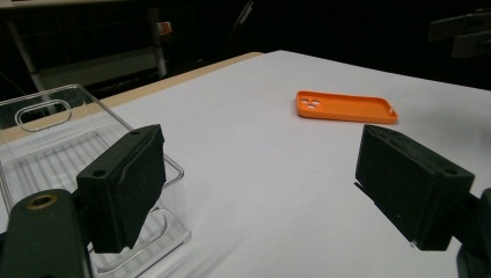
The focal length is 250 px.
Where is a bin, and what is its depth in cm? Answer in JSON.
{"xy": [57, 139], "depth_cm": 34.7}
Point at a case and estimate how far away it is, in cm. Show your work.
Pixel: (346, 107)
Edges: (296, 103), (396, 112)
Size in pixels = sqrt((396 - 296)^2 + (112 - 103)^2) = 100 px
Real size ≈ 15.7 cm
Depth = focal length * real size / size in pixels = 250 * 15.7 / 100 = 39.2 cm
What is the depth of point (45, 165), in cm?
30.2
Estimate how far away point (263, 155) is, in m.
0.32
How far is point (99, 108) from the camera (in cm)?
28.8
